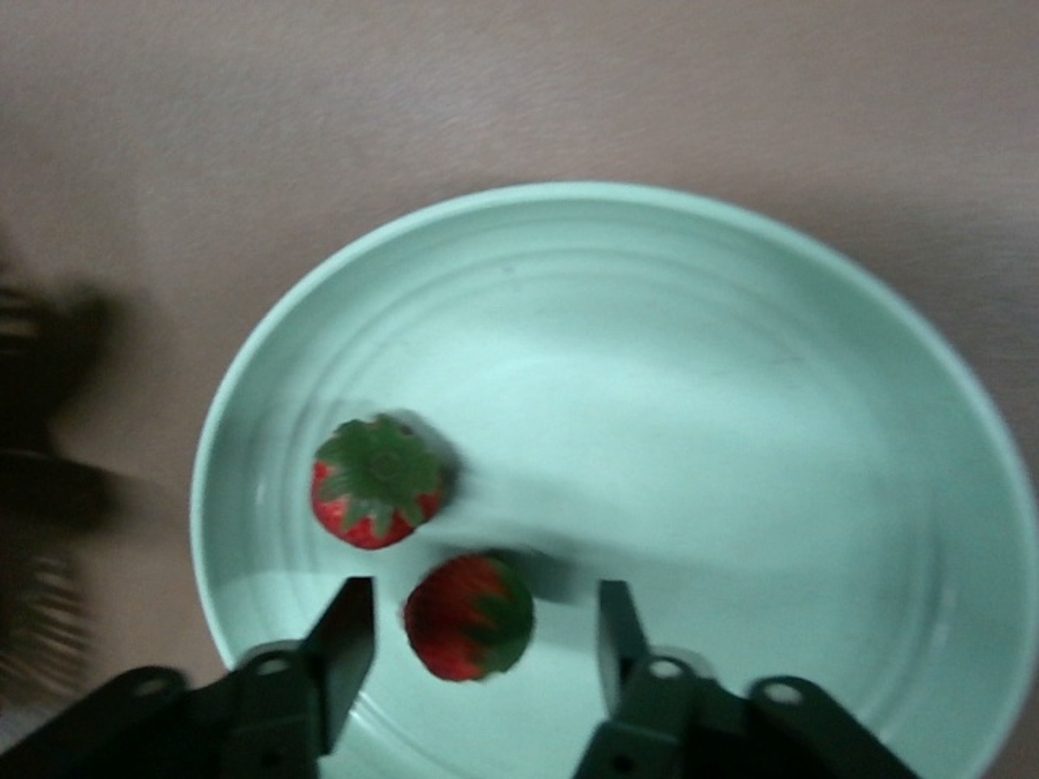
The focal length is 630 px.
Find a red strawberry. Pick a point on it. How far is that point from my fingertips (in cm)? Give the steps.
Where the fingertips would meet: at (485, 634), depth ≈ 16.4 cm
Red strawberry: at (471, 609), depth ≈ 15.6 cm
Forward = object depth − fingertip depth = 15.6 − 16.4 = -0.8 cm
Right of the fingertips ≈ -0.3 cm
Down from the fingertips ≈ -0.9 cm
Straight-line distance = √(forward² + right² + down²) = √((-0.8)² + (-0.3)² + (-0.9)²) = 1.2 cm
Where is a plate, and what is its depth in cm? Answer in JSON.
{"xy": [687, 406], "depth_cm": 15.3}
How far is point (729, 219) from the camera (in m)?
0.119
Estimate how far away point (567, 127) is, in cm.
14.3
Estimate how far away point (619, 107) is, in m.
0.140
